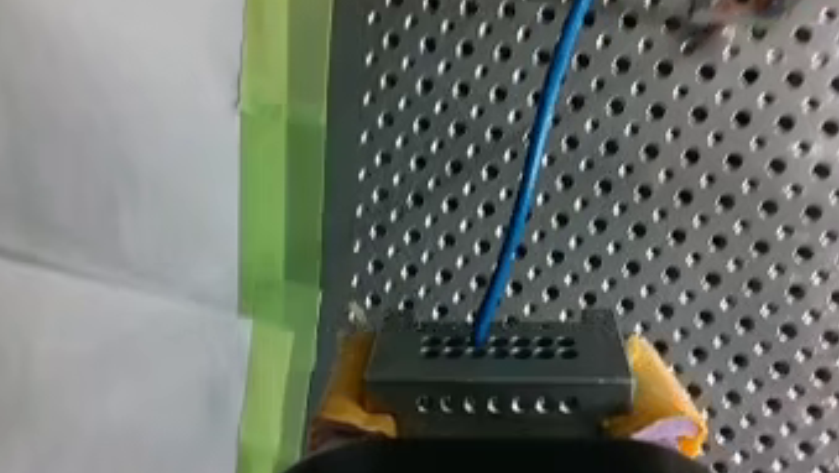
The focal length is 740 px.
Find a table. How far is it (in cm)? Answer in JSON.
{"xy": [830, 308], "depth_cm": 37.1}
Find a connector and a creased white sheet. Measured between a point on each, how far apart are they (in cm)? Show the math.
Connector: at (501, 357), depth ~ 11.8 cm
Creased white sheet: at (95, 184), depth ~ 44.9 cm
Offset across the image ~ 24.5 cm
Depth offset = 44.9 - 11.8 = 33.1 cm
Straight-line distance = sqrt(offset across the image**2 + depth offset**2) = sqrt(24.5**2 + 33.1**2) = 41.2 cm
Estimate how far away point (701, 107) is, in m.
0.366
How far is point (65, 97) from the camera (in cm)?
44.1
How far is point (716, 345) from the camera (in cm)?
38.8
